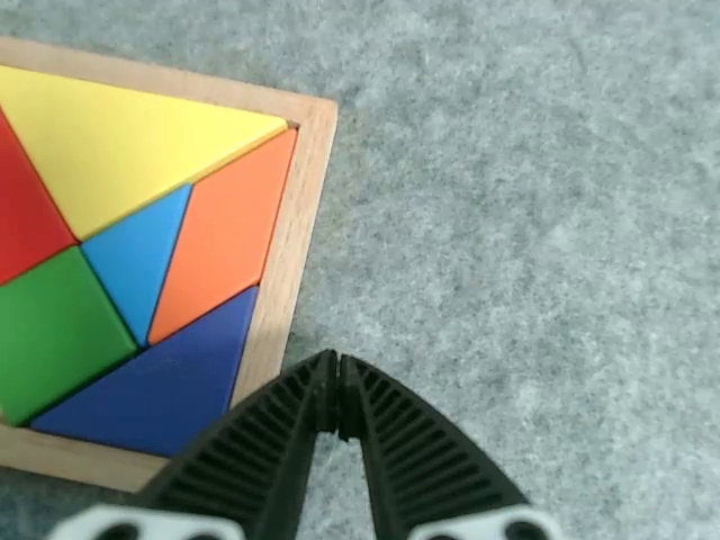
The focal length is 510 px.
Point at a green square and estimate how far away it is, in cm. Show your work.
Position in the image: (50, 336)
Opposite edges: (10, 281), (76, 389)
Size in pixels = sqrt((76 - 10)**2 + (389 - 281)**2) = 127 px
Real size ~ 3.5 cm
Depth = focal length * real size / size in pixels = 510 * 3.5 / 127 = 14.1 cm
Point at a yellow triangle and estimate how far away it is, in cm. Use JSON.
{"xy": [125, 146], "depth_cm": 14.9}
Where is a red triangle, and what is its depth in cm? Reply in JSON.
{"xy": [23, 225], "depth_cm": 14.1}
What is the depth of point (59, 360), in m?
0.133
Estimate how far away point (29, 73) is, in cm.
15.4
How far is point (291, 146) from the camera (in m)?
0.155
